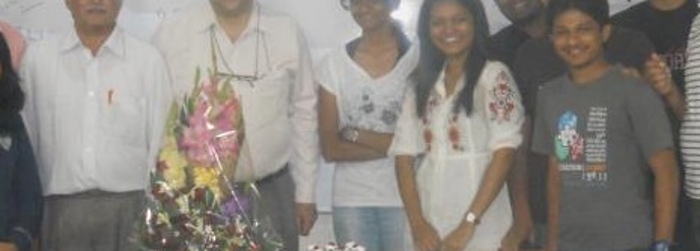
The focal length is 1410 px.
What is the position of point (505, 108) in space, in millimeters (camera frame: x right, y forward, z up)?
(497, 4494, 53)

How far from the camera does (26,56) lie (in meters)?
5.00

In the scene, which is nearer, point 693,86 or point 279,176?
point 693,86

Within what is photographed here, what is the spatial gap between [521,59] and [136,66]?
137 centimetres

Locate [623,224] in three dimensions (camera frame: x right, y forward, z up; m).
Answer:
(0.80, 4.07, -0.29)

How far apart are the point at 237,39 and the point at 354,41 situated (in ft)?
1.39

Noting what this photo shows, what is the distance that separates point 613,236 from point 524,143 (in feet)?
1.94

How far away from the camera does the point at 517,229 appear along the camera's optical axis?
454 cm

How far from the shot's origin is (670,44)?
14.8 feet

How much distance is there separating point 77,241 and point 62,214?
0.11 metres

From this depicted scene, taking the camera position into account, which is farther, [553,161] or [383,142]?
[383,142]

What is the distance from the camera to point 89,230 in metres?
4.87

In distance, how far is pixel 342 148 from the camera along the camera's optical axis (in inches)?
197

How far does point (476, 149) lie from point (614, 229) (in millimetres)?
628

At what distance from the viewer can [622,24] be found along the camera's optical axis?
4.64 meters

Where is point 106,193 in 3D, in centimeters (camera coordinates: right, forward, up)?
(-84, 490, -23)

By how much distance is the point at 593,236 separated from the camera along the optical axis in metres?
4.09

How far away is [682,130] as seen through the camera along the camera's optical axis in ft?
13.8

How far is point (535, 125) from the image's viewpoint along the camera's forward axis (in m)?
4.32

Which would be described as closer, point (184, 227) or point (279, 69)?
point (184, 227)

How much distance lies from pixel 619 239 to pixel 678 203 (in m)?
0.36
